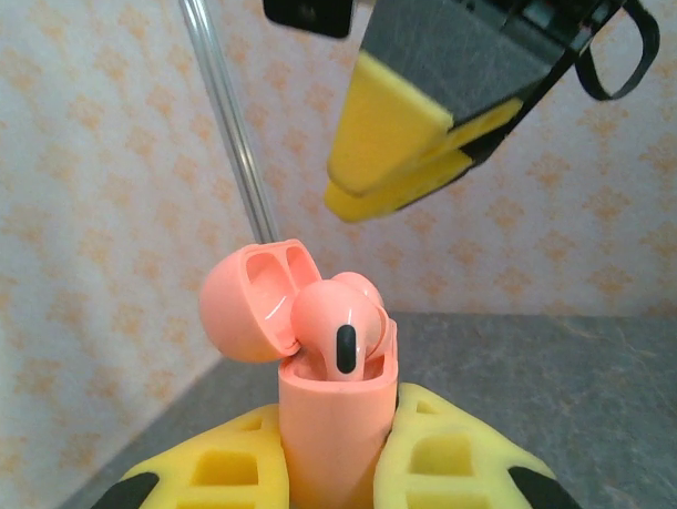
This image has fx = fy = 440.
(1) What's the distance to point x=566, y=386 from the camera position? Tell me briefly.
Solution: Roughly 21.2 inches.
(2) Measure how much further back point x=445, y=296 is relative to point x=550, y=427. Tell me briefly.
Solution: Around 13.1 inches, I think.
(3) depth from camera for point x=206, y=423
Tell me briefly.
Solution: The camera is 25.2 inches from point x=206, y=423.
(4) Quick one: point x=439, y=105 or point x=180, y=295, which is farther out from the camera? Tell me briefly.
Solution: Point x=180, y=295 is deeper.
